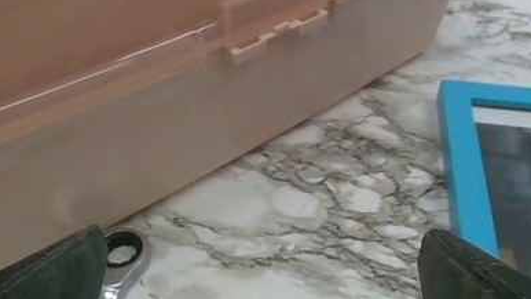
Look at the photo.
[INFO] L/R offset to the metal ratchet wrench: Left 9cm.
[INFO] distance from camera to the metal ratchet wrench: 32cm.
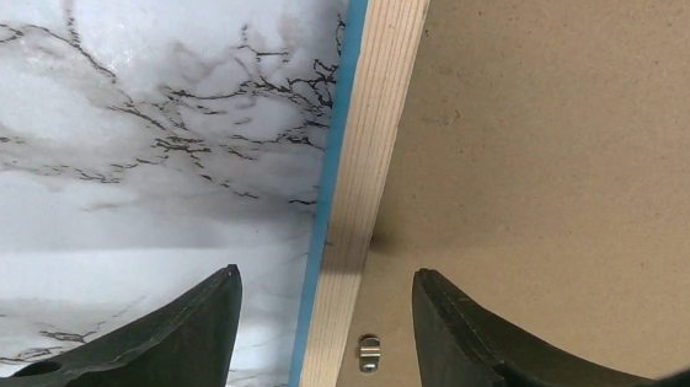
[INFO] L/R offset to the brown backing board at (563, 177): Right 8cm.
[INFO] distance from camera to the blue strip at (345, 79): 13cm.
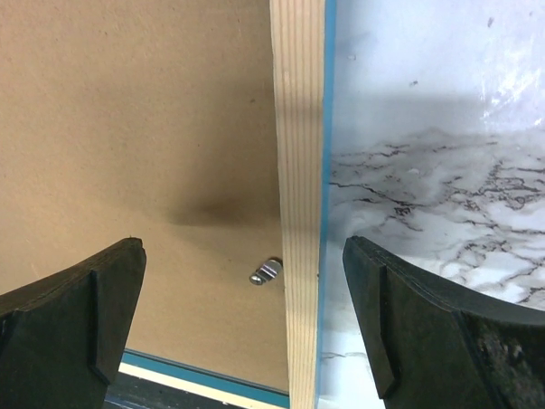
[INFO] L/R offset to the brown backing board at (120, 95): Left 5cm.
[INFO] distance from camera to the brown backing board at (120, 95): 14cm.
